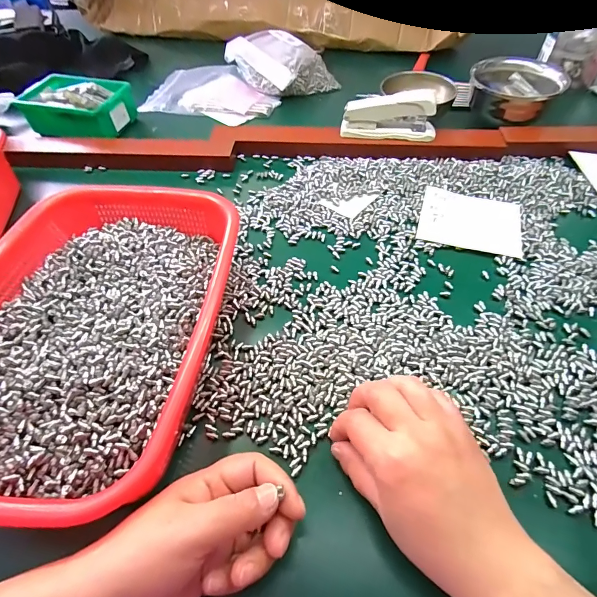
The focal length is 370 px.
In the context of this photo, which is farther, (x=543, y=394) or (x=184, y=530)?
(x=543, y=394)

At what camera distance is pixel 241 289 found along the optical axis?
37.5 centimetres

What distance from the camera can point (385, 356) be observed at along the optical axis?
0.323 meters

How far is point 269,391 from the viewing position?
308 millimetres

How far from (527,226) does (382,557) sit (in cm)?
37.1

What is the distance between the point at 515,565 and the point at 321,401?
0.155m

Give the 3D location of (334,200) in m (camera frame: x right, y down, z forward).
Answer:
(0.045, -0.122, 0.456)

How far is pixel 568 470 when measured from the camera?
0.264 meters

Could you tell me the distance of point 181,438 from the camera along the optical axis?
284mm

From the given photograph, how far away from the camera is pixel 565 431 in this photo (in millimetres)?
281

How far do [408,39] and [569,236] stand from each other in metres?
0.537

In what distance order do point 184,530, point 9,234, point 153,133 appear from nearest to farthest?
point 184,530
point 9,234
point 153,133

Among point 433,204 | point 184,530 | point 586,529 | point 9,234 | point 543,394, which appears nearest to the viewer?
point 184,530

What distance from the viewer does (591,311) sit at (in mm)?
349

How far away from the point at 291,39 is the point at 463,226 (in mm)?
476

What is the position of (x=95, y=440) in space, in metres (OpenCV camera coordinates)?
(-0.141, 0.099, 0.256)

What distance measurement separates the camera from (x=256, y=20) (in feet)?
2.452

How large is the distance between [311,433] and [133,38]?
96.4 centimetres

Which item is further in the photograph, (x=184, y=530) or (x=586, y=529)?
(x=586, y=529)

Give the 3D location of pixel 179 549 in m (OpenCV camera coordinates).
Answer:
(-0.060, 0.127, 0.185)

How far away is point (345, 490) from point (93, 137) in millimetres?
599

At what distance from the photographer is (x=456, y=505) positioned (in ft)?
0.654

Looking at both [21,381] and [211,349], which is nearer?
[21,381]
